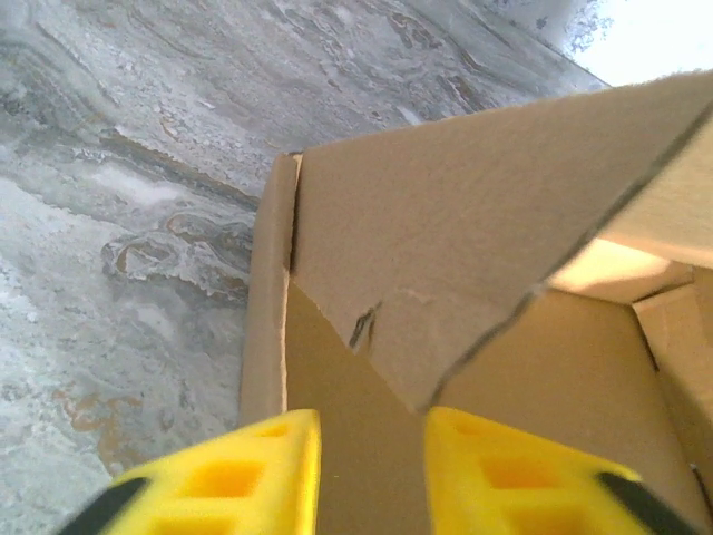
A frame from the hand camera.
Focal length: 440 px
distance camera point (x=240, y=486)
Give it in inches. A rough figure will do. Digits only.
3
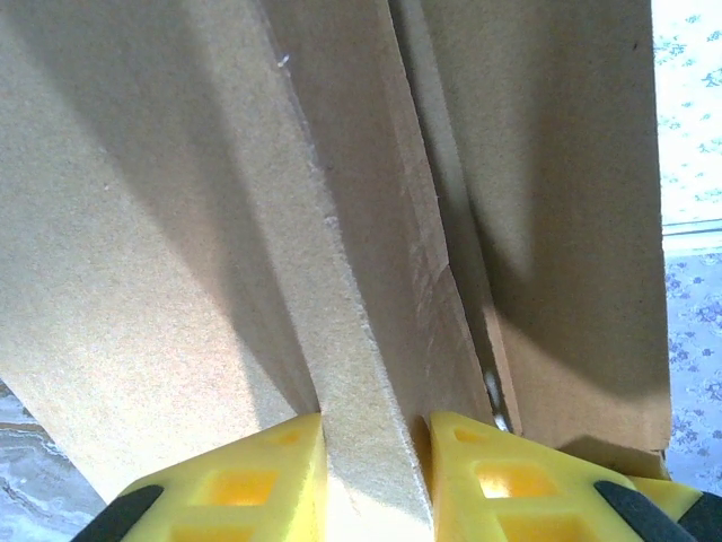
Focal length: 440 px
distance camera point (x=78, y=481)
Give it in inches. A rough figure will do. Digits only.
7
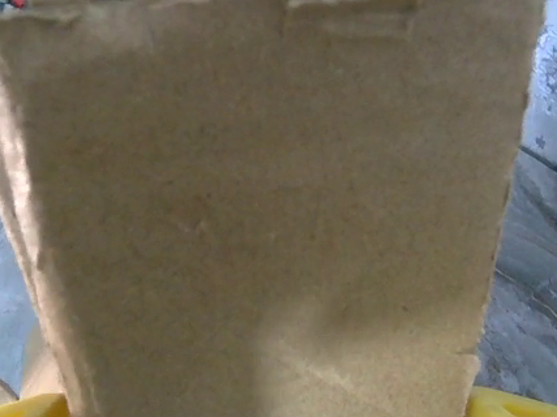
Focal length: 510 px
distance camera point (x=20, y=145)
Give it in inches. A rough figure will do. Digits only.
2
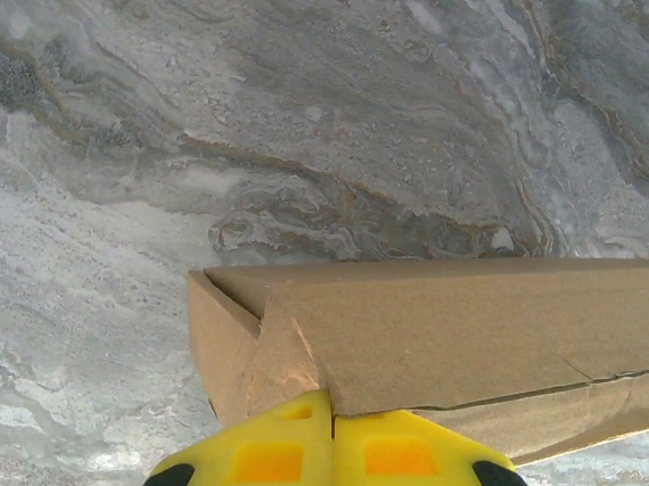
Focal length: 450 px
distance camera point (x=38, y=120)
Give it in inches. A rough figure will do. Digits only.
10
